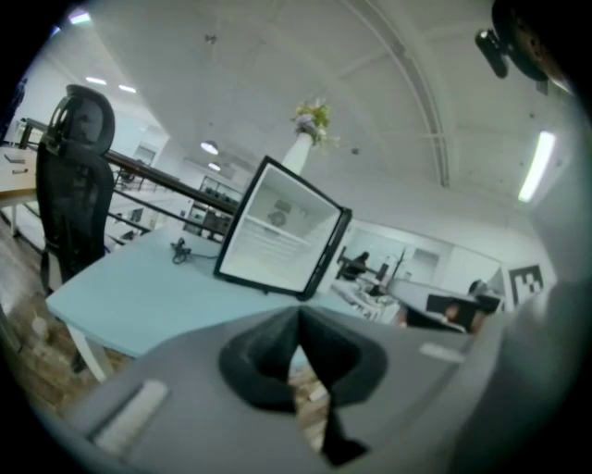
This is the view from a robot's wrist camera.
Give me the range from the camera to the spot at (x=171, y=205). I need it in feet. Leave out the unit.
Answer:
12.1
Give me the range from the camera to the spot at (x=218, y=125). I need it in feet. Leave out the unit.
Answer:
9.2
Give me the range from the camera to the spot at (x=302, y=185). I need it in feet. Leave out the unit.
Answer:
1.6
